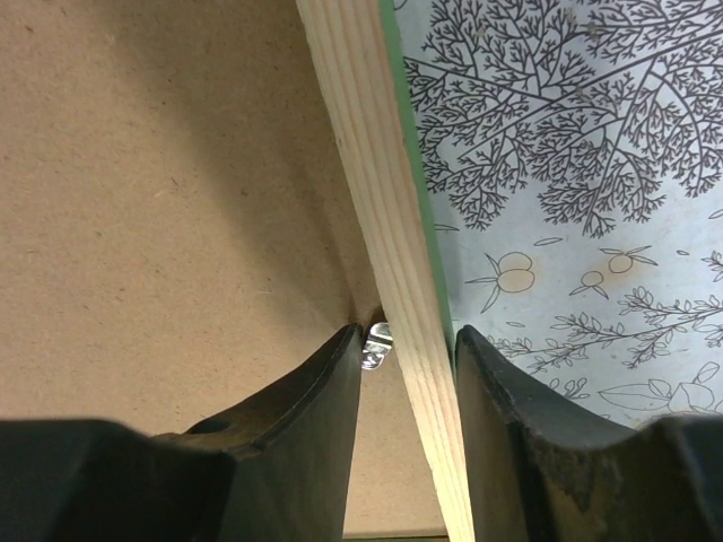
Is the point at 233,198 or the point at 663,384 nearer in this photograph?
the point at 233,198

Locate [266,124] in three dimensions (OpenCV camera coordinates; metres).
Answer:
(-0.022, -0.034, 0.118)

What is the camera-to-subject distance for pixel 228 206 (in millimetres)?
132

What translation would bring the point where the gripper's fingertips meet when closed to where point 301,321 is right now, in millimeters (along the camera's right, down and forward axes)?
(-32, -4, 5)

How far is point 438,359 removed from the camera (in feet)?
0.48

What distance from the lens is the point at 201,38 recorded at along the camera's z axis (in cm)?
10.8

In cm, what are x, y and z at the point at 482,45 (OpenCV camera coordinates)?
(2.8, -5.1, 10.8)

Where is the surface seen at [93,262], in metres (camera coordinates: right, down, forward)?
(-0.078, -0.002, 0.150)

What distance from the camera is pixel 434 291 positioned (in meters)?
0.13

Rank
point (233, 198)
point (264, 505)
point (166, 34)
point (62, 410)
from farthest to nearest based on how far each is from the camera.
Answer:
1. point (62, 410)
2. point (233, 198)
3. point (166, 34)
4. point (264, 505)

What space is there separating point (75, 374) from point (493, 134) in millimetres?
164

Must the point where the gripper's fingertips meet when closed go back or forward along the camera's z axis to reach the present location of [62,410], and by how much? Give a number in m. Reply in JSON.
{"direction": "forward", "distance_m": 0.046}

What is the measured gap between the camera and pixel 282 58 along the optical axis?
0.359ft

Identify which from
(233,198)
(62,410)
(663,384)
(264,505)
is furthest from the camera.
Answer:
(62,410)

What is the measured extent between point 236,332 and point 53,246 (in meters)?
0.06

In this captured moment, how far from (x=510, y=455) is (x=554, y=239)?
0.09 m

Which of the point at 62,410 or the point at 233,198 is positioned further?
the point at 62,410

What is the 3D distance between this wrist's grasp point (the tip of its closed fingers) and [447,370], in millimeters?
17

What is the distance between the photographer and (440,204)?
0.437 ft

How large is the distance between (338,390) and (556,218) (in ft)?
0.25

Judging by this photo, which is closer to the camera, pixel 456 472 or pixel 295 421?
pixel 295 421

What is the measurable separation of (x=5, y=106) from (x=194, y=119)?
0.154 ft

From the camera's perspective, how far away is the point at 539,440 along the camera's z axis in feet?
0.19

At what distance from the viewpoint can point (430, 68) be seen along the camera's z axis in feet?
0.37

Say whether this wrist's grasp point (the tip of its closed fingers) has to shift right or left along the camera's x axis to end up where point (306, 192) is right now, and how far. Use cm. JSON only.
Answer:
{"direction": "left", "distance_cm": 2.8}

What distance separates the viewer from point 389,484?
0.20m

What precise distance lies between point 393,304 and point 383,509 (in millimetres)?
122
